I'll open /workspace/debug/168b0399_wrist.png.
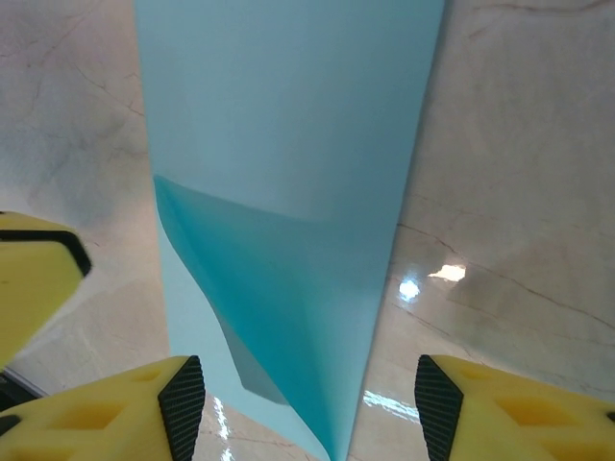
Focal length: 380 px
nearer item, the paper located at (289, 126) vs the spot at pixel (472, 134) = the spot at pixel (472, 134)
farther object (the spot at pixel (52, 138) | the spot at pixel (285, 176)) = the spot at pixel (52, 138)
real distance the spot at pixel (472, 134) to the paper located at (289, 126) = 0.047 meters
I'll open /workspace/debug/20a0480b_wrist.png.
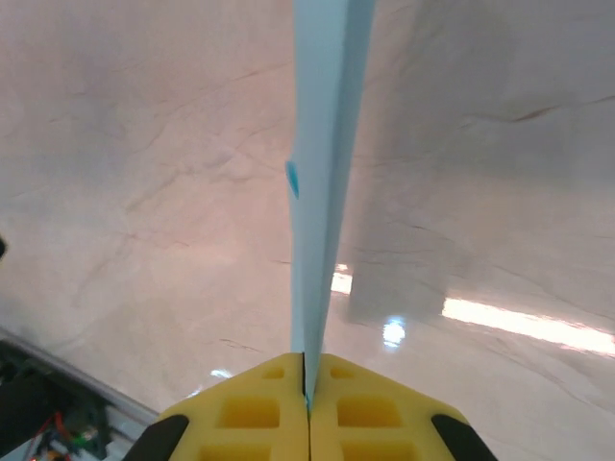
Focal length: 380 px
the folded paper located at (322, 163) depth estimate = 0.182 meters
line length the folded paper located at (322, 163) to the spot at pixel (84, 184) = 0.202 meters
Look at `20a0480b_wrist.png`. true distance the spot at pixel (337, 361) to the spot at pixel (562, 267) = 0.110 meters
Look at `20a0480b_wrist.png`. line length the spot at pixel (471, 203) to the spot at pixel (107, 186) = 0.241 meters
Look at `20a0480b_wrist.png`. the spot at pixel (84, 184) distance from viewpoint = 0.284 meters
